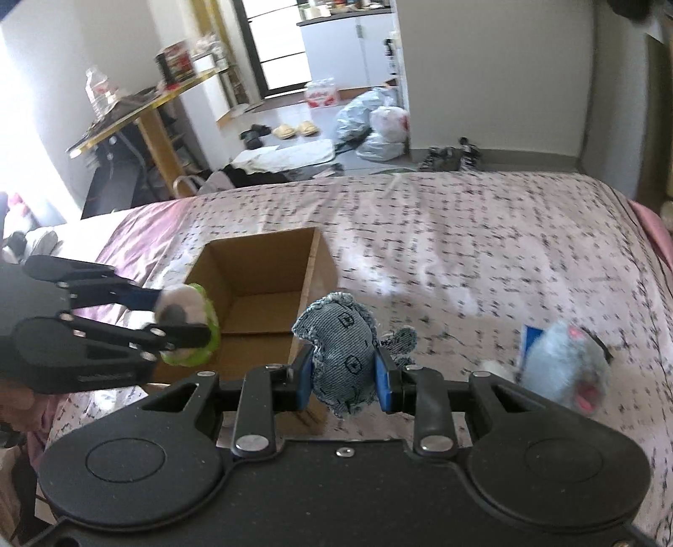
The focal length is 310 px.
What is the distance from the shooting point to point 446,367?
301 mm

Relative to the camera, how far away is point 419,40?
3.348 ft

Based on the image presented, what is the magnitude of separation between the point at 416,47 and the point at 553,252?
1169 mm

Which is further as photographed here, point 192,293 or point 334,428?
point 334,428

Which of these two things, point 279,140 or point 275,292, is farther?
point 279,140

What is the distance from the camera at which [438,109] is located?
49.52 inches

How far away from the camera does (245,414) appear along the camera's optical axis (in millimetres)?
67

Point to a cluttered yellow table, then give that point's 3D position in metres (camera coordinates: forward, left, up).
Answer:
[139, 110], at (0.617, 0.548, 0.452)

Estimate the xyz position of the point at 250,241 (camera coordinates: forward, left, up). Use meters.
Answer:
(0.366, 0.114, 0.045)

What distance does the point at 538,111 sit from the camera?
3.695 ft

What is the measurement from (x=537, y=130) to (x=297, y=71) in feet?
7.909

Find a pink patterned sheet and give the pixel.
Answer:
(463, 236)

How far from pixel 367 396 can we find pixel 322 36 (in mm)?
2699

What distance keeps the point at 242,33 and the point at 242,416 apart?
344.9 centimetres

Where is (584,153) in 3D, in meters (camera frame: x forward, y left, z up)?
(1.164, -1.228, 0.641)

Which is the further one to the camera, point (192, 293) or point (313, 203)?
point (313, 203)

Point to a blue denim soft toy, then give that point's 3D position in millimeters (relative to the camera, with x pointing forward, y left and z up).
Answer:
(341,354), at (134, 1, -32)

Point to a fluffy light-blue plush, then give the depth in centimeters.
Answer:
[564, 366], 20.4 centimeters

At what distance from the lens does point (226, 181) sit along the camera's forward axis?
117.8 centimetres

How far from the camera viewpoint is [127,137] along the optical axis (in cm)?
102.6

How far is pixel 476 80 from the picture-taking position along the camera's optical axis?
3.619 ft
